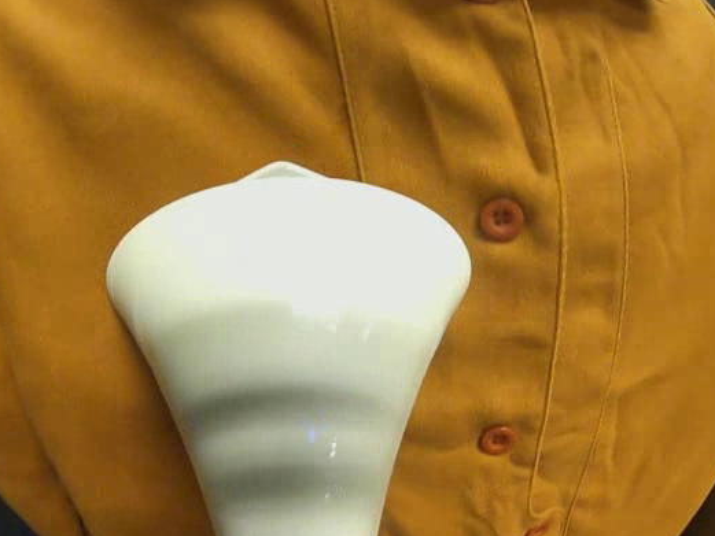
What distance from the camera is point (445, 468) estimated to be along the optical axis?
16.0 cm

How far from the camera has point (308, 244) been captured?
0.379ft

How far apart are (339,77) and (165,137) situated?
0.174ft

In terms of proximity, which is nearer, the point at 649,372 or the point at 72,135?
the point at 72,135

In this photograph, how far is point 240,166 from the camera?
0.12 meters

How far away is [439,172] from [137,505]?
174mm

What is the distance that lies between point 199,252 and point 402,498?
138mm

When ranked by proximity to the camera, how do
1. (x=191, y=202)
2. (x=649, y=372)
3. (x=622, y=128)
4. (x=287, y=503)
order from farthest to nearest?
(x=649, y=372) → (x=622, y=128) → (x=191, y=202) → (x=287, y=503)

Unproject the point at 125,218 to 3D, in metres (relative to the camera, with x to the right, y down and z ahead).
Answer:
(-0.065, -0.020, 0.118)

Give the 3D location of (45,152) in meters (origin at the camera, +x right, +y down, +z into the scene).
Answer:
(-0.088, -0.046, 0.107)

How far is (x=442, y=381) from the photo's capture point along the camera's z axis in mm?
151

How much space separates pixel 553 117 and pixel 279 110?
86 mm

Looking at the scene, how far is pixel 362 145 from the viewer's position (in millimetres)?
129

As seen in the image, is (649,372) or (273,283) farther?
(649,372)

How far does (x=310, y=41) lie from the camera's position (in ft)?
0.39

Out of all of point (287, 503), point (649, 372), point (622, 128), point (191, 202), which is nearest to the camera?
point (287, 503)

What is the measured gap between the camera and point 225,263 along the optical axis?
11.1 cm

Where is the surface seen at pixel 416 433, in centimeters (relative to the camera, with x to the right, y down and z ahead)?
(2.3, 7.0, 15.6)

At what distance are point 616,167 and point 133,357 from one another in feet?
0.59

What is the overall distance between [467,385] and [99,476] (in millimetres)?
143

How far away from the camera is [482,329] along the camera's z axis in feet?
0.48

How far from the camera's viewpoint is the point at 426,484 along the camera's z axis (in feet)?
0.53

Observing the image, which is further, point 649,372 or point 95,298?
point 649,372
